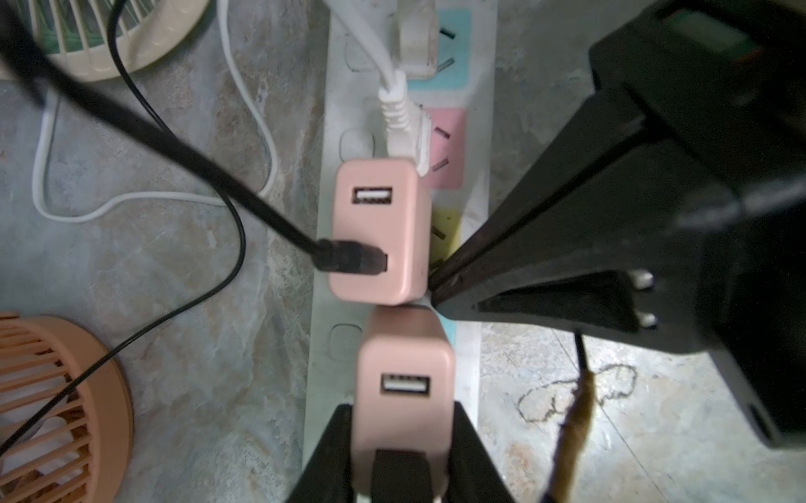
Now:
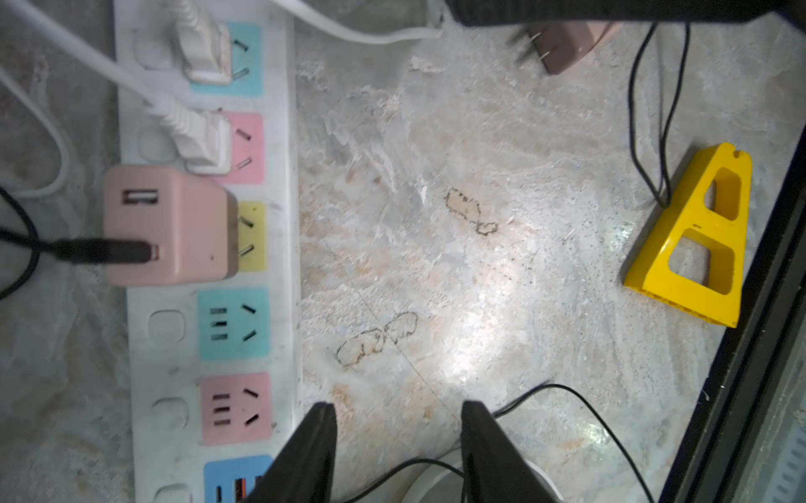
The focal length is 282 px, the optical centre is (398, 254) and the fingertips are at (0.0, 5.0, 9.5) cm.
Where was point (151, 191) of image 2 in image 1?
[384, 190]
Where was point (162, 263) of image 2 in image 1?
[391, 275]
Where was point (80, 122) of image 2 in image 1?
[286, 134]
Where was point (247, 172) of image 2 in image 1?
[442, 176]
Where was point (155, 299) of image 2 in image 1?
[339, 310]
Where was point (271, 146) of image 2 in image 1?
[473, 145]
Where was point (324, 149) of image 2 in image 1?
[518, 150]
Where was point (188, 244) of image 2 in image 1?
[413, 255]
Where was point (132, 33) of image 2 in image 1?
[345, 37]
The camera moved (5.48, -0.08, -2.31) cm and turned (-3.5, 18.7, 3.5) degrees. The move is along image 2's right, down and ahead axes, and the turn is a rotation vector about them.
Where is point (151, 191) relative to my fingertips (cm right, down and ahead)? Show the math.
Match in image 1: (384, 190)
Lens distortion: small
With the camera's turn undone = (384, 190) rotated by (3.5, -18.7, -3.5) degrees = (281, 170)
Shift in x = 281 - 151 = 130 px
Pixels from centre = 281 - 398 = -117 px
Depth = (focal length * move right - pixels from centre * move ahead) / shift = (282 * 5.48 - (-117) * (-2.31)) / 130 = (1545.36 - 270.27) / 130 = 1275.09 / 130 = 9.8 cm
Right of the camera = (x - centre x) * depth / focal length = (151 - 398) * 9.8 / 282 = -8.6 cm
Down from the camera = (y - centre y) * depth / focal length = (191 - 254) * 9.8 / 282 = -2.2 cm
Offset = (right, down, depth) - fingertips = (-8.6, -2.2, 9.8) - (0.0, 5.0, 9.5) = (-8.6, -7.2, 0.3) cm
Would closing now pinch that exact spot? no
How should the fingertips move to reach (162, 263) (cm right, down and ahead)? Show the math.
Match in image 1: (391, 275)
Lens distortion: small
With the camera's turn undone = (391, 275) rotated by (3.5, -18.7, -3.5) degrees = (296, 262)
Shift in x = 296 - 162 = 134 px
Pixels from centre = 296 - 398 = -102 px
Depth = (focal length * move right - pixels from centre * move ahead) / shift = (282 * 5.48 - (-102) * (-2.31)) / 134 = (1545.36 - 235.62) / 134 = 1309.74 / 134 = 9.8 cm
Right of the camera = (x - centre x) * depth / focal length = (162 - 398) * 9.8 / 282 = -8.2 cm
Down from the camera = (y - centre y) * depth / focal length = (263 - 254) * 9.8 / 282 = 0.3 cm
Offset = (right, down, depth) - fingertips = (-8.2, 0.3, 9.8) - (0.0, 5.0, 9.5) = (-8.2, -4.7, 0.3) cm
Would closing now pinch that exact spot? no
